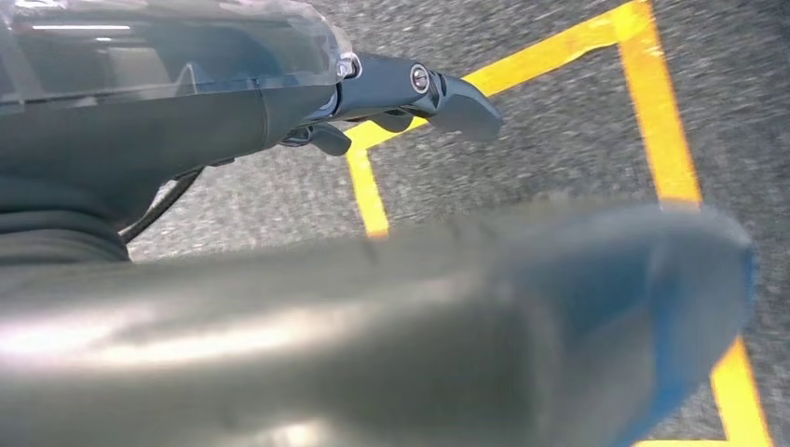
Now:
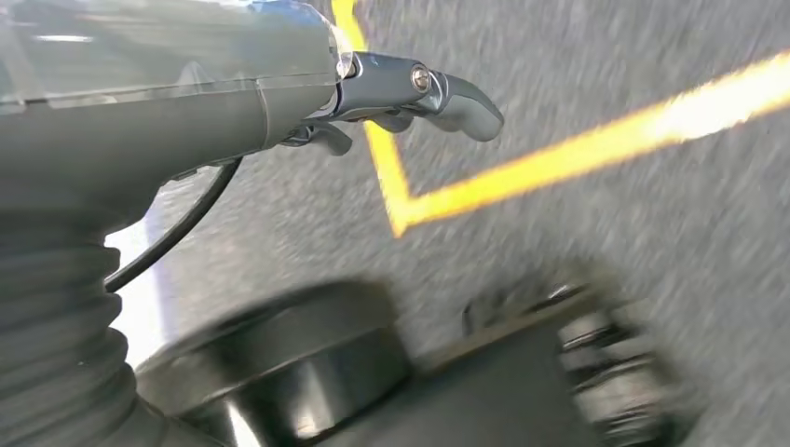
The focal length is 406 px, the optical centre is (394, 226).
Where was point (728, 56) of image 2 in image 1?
[661, 22]
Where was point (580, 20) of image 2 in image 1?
out of view
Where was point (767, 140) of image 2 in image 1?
[681, 107]
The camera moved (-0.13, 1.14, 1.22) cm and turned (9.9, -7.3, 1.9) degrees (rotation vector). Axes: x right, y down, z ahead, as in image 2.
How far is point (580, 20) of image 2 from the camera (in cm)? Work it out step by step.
Match in image 1: out of view, so can't triangulate
Depth by eye ≈ 32.2 cm
